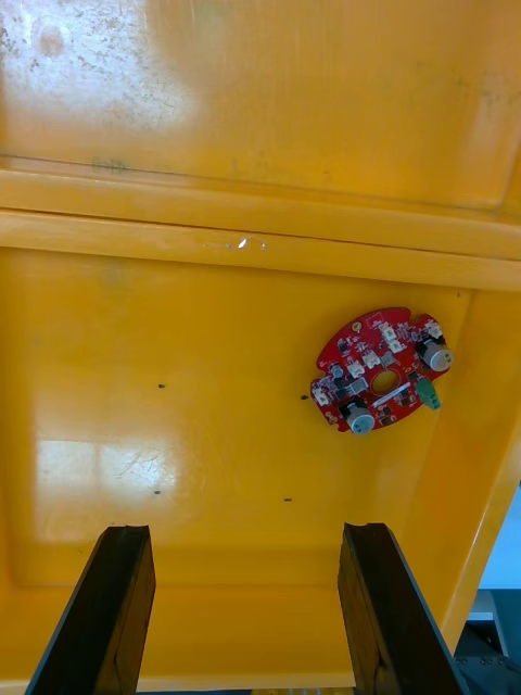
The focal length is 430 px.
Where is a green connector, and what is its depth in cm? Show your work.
Pixel: (426, 389)
Endpoints: (420, 379), (435, 409)
Span in pixels = sqrt((435 - 420)^2 + (409 - 379)^2) = 34 px
Actual span ≈ 2.2 cm
Depth = focal length * actual span / span in pixels = 430 * 2.2 / 34 = 27.8 cm
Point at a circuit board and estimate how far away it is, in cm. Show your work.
Pixel: (355, 363)
Endpoints: (319, 408), (440, 328)
Span in pixels = sqrt((440 - 319)^2 + (408 - 328)^2) = 145 px
Actual span ≈ 9.0 cm
Depth = focal length * actual span / span in pixels = 430 * 9.0 / 145 = 26.7 cm
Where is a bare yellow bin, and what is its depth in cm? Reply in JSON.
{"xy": [176, 235], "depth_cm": 18.1}
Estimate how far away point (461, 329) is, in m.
0.278
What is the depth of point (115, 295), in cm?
25.2
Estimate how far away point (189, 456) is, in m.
0.295
